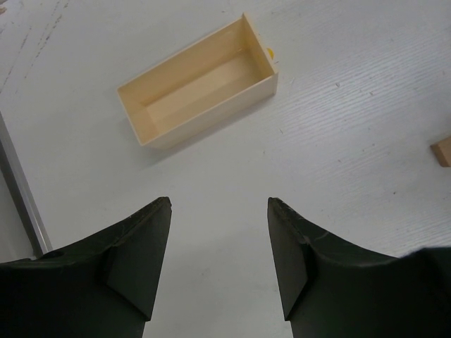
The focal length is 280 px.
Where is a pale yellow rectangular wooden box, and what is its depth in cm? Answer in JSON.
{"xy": [224, 73], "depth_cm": 36.0}
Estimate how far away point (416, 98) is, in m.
0.32
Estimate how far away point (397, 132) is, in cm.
32.7
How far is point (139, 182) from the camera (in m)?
0.38
